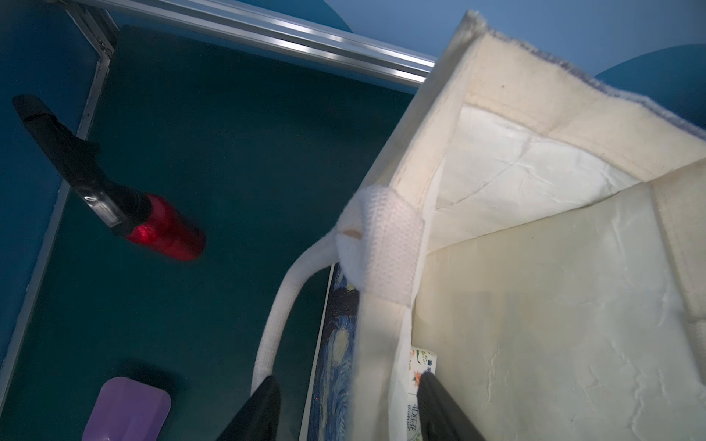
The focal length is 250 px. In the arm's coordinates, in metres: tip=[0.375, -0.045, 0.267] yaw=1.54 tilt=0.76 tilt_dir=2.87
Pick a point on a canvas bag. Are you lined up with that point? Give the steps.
Canvas bag: at (516, 241)
Spot straight below the gripper: (349, 375)
Error right in the picture ≈ 0.176 m
Error up in the picture ≈ 0.077 m
Picture right, in the arm's axes = (cos(yaw), sin(yaw)) = (cos(1.54), sin(1.54)) = (0.031, 1.000)
Picture up, in the arm's axes = (-sin(yaw), cos(yaw)) = (-1.000, 0.031)
Move = error right * picture right + error up * picture up = 0.176 * (0.031, 1.000) + 0.077 * (-1.000, 0.031) = (-0.072, 0.178) m
Target = tip + move = (0.375, -0.045) + (-0.072, 0.178) = (0.303, 0.133) m
Length of the move = sqrt((-0.072)^2 + 0.178^2) = 0.192 m
Lined up (within 0.02 m)? 0.192 >= 0.02, so no
